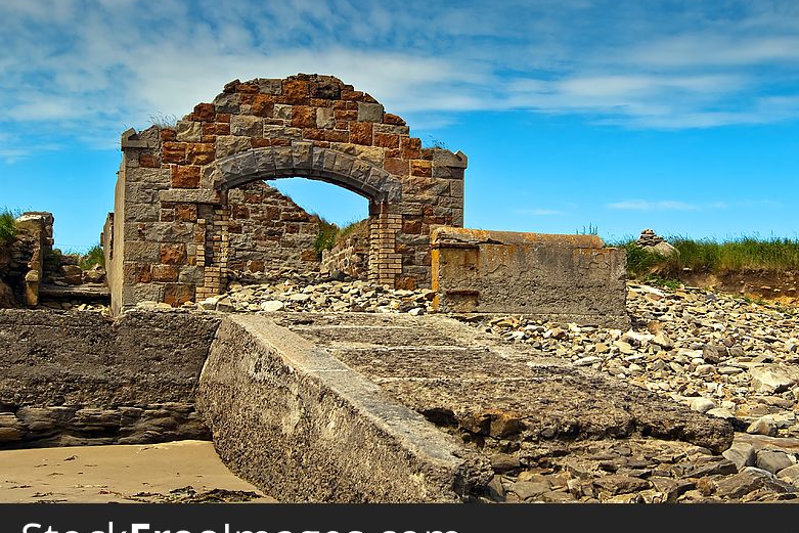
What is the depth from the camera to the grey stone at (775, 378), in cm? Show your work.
Edge pixels: (750, 382), (795, 383)
Actual span across the line of sight ~ 38.4 cm
Span in pixels = sqrt((795 - 750)**2 + (383 - 382)**2) = 45 px
Focal length ~ 900 px
Distance from the camera = focal length * actual span / span in pixels = 900 * 38.4 / 45 = 768.0 cm
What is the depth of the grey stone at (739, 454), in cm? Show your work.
Edge pixels: (722, 455), (755, 455)
Actual span across the line of sight ~ 18.6 cm
Span in pixels = 755 - 722 = 33 px
Distance from the camera = focal length * actual span / span in pixels = 900 * 18.6 / 33 = 507.3 cm
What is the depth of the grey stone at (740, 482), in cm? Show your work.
Edge pixels: (715, 495), (767, 472)
Actual span across the line of sight ~ 27.0 cm
Span in pixels = sqrt((767 - 715)**2 + (495 - 472)**2) = 57 px
Distance from the camera = focal length * actual span / span in pixels = 900 * 27.0 / 57 = 426.3 cm
